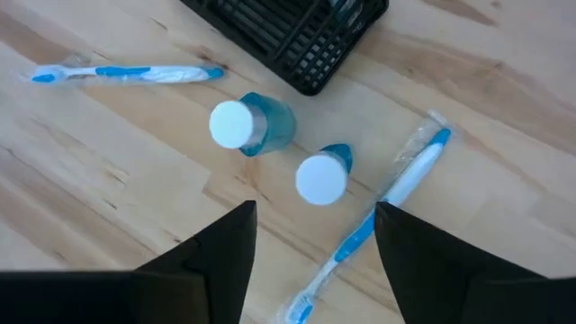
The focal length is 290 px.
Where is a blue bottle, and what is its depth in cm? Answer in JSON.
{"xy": [253, 121], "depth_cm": 13.4}
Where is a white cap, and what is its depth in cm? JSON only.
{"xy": [320, 174], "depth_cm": 12.7}
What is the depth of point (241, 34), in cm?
20.5
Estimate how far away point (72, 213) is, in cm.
28.6
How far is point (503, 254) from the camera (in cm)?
19.3
